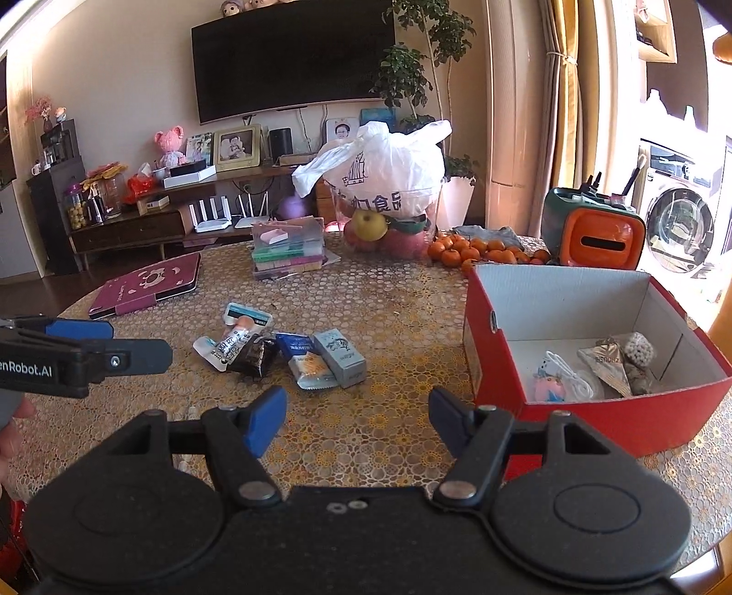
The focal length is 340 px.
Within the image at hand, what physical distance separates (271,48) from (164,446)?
2108 mm

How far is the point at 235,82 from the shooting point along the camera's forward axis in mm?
1579

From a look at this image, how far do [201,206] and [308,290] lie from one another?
173.5cm

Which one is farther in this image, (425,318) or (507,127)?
(507,127)

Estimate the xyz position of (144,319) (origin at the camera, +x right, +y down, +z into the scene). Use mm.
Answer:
(-385, 12, 524)

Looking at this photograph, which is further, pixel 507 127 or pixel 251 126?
pixel 251 126

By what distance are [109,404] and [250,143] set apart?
75.34 inches

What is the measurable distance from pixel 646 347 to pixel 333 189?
0.552 meters

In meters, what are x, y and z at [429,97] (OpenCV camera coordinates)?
(0.365, -1.122, 1.498)

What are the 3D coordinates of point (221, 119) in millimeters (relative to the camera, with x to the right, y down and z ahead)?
(-856, -1197, 1748)

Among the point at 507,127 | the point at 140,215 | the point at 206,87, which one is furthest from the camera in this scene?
the point at 140,215

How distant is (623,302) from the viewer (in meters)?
0.366

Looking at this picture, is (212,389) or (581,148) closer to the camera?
(212,389)

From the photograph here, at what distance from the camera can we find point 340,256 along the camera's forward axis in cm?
67.4

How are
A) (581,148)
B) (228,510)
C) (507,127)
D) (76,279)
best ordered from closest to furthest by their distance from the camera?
(228,510) < (581,148) < (507,127) < (76,279)

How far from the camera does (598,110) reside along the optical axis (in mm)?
1018

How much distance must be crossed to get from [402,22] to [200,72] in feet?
3.988

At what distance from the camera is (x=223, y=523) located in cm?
4.5

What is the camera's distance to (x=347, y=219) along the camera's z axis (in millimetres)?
639

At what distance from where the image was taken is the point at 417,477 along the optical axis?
0.277 metres

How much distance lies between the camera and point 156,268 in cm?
65.6

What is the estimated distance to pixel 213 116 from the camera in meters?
1.709

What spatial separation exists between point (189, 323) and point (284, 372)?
0.715ft
